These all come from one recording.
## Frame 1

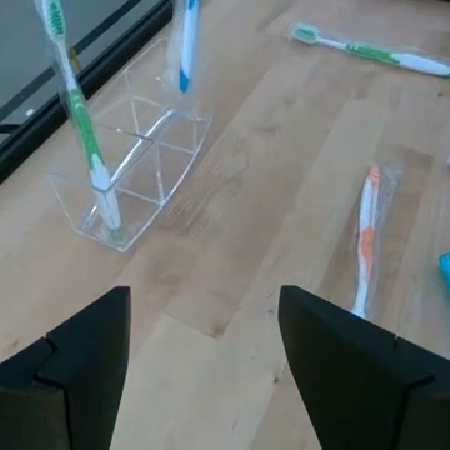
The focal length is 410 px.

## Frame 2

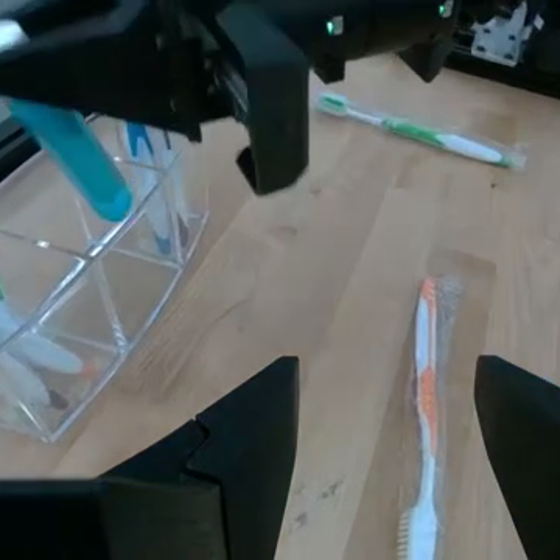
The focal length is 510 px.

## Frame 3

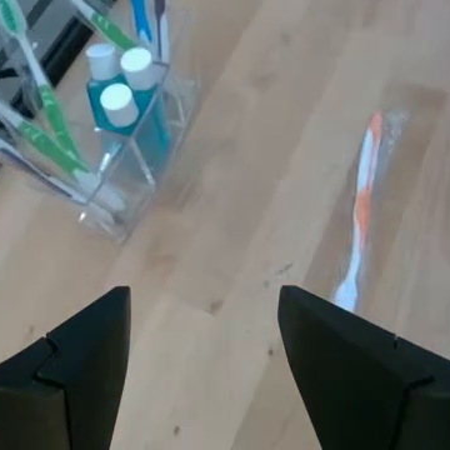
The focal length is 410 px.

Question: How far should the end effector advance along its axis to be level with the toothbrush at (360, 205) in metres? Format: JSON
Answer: {"value_m": 0.202}

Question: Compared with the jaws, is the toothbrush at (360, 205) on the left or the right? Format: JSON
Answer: {"value": "right"}

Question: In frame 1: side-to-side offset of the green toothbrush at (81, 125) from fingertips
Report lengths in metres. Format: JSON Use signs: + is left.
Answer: {"left_m": 0.075}

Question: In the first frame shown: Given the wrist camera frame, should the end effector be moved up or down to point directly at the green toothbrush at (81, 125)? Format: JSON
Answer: {"value": "up"}

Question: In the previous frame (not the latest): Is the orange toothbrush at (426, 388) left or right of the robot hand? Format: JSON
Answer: {"value": "right"}

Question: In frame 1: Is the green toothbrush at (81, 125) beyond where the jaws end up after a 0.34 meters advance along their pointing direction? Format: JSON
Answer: {"value": false}

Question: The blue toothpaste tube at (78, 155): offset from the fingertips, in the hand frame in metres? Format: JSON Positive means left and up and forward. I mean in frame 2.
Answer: {"left_m": 0.119, "up_m": 0.034, "forward_m": 0.119}

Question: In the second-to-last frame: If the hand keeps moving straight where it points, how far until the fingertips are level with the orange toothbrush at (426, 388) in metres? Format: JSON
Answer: {"value_m": 0.149}

